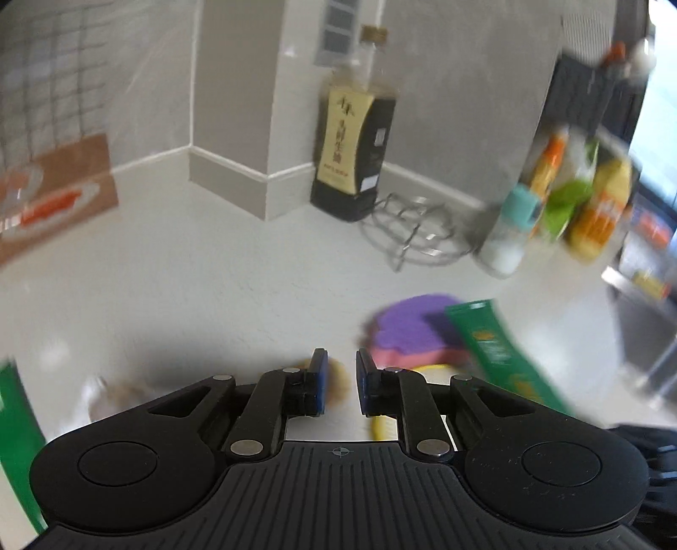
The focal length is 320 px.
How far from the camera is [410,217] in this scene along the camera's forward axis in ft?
1.496

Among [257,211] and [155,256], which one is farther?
[257,211]

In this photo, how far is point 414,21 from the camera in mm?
345

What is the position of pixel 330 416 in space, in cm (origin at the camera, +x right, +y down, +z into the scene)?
(-0.6, 10.2, 21.4)

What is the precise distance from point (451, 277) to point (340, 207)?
0.176 metres

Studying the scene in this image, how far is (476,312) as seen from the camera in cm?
23.6

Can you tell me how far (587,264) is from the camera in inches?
19.30

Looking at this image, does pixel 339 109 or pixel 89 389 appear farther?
pixel 339 109

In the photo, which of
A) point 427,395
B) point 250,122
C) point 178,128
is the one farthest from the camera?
point 178,128

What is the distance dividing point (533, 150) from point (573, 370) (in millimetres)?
338

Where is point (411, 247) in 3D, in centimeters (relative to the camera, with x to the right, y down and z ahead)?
(9.7, -4.0, 41.1)

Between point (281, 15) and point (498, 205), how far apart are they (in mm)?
389

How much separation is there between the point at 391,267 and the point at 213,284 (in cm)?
20.2

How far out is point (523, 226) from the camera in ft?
1.149

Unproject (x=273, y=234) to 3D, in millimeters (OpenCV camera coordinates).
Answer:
(-81, -54, 387)

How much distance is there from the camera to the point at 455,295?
13.70 inches

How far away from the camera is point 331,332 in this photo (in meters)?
0.280

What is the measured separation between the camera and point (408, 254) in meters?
0.398

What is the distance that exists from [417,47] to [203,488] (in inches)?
20.37

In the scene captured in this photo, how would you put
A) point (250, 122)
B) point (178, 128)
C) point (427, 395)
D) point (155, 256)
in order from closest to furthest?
point (427, 395) → point (155, 256) → point (250, 122) → point (178, 128)

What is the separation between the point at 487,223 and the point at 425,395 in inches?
16.18

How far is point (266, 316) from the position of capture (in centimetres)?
28.2

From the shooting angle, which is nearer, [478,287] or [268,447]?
[268,447]
